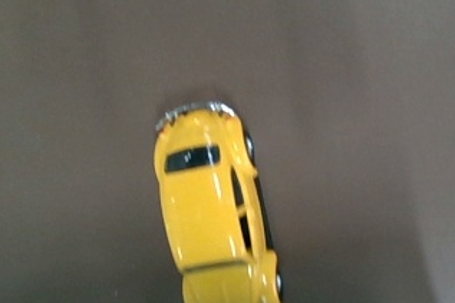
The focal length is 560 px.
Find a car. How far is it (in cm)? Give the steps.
Pixel: (216, 220)
Edge pixels: (164, 226), (263, 205)
Apparent span = sqrt((263 - 164)**2 + (226 - 205)**2) = 101 px
Physical span ~ 4.8 cm
Depth = focal length * physical span / apparent span = 560 * 4.8 / 101 = 26.6 cm
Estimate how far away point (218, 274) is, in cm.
25.6
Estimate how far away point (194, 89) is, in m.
0.271
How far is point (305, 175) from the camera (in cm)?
27.0
